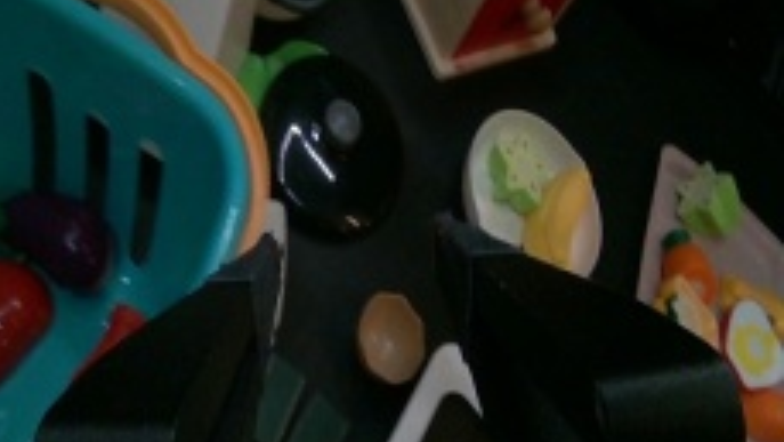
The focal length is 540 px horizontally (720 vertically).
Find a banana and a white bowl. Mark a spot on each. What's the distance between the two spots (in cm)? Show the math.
Banana: at (549, 231), depth ≈ 39.3 cm
White bowl: at (498, 217), depth ≈ 41.0 cm
Gap across the image ≈ 3.4 cm
Depth gap = 41.0 − 39.3 = 1.7 cm
Straight-line distance = √(gap across the image² + depth gap²) = √(3.4² + 1.7²) = 3.8 cm
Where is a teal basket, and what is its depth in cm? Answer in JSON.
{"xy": [15, 83], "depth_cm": 25.9}
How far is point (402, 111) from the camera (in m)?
0.433
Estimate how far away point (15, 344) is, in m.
0.264
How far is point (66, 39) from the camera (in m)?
0.242
